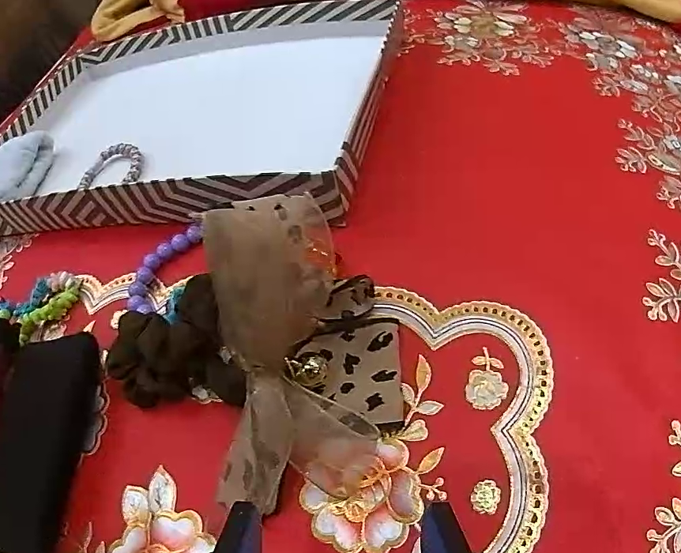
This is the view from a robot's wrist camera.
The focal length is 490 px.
Of pixel (x=148, y=205) and pixel (x=381, y=315), the camera is closer to pixel (x=381, y=315).
Of pixel (x=280, y=272) and pixel (x=196, y=352), the camera is closer to pixel (x=280, y=272).
Of pixel (x=103, y=539) and pixel (x=497, y=101), the camera is closer to pixel (x=103, y=539).
Pixel (x=618, y=441) sits 0.160m from the camera.
The Euclidean distance from pixel (x=381, y=315) to pixel (x=497, y=101) measures 0.183m.
Taking depth into account, pixel (x=103, y=539) and pixel (x=618, y=441) are 0.219m apart.
